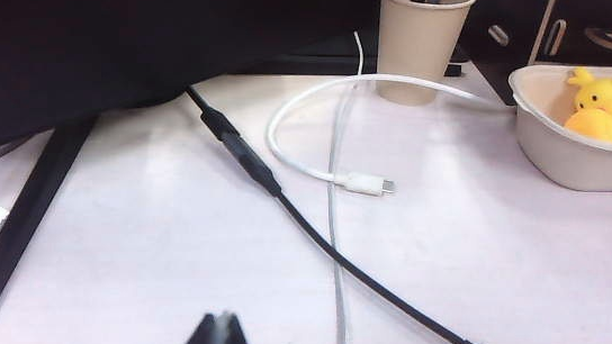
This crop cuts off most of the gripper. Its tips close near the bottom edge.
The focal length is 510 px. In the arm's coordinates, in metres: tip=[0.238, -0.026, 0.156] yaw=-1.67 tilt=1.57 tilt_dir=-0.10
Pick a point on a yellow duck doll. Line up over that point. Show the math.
Yellow duck doll: at (596, 119)
Where the gripper would land: below the picture
Gap right in the picture ≈ 0.228 m
Gap up in the picture ≈ 0.243 m
Picture right, in the arm's axes = (cos(yaw), sin(yaw)) = (cos(-1.67), sin(-1.67)) = (-0.099, -0.995)
Picture up, in the arm's axes = (-sin(yaw), cos(yaw)) = (0.995, -0.099)
Move = gap right × picture right + gap up × picture up = 0.228 × (-0.099, -0.995) + 0.243 × (0.995, -0.099) = (0.219, -0.251) m
Goal = tip + move = (0.238, -0.026) + (0.219, -0.251) = (0.457, -0.277) m
Length of the move = √(0.219² + (-0.251)²) = 0.333 m
Lined up before moving (within 0.02 m)? 0.333 ≥ 0.02, so no
